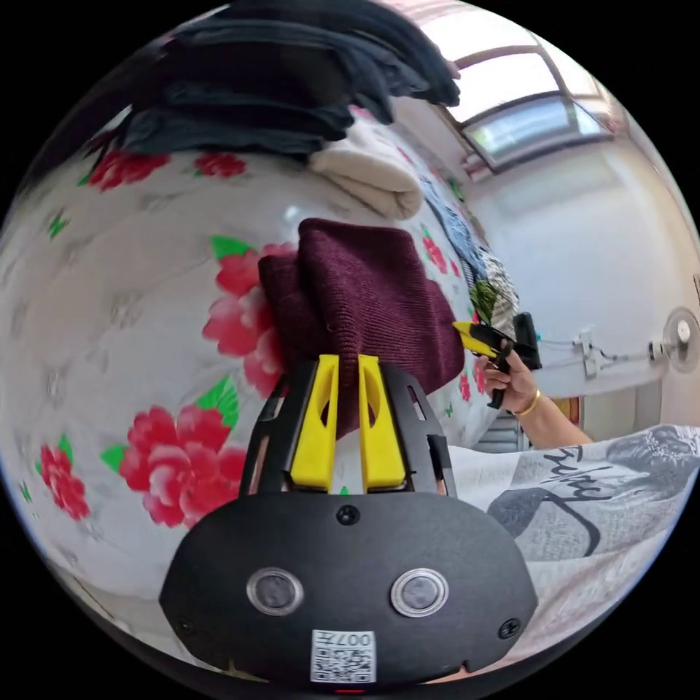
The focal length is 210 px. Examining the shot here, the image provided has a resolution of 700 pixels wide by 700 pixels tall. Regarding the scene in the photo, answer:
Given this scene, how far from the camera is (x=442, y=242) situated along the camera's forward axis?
0.82 metres

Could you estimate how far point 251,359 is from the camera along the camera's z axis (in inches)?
9.37

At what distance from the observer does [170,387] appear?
0.567ft

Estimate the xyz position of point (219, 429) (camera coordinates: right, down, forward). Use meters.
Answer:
(-0.153, 0.084, 0.199)

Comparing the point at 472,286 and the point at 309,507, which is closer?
the point at 309,507

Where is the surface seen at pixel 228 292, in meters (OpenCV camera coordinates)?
(-0.161, -0.083, 0.232)

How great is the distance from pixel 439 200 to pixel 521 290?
4.445 ft

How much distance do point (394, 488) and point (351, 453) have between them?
257mm

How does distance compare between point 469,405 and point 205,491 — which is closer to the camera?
point 205,491

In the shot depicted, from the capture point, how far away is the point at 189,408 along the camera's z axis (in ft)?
0.60

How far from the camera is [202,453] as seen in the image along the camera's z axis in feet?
0.59

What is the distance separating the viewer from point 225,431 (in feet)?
0.67

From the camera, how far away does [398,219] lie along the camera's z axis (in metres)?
0.50

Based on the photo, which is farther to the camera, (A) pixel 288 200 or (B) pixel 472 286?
(B) pixel 472 286

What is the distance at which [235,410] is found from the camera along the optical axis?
0.705ft

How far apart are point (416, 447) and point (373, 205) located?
590mm

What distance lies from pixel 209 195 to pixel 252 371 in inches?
11.72
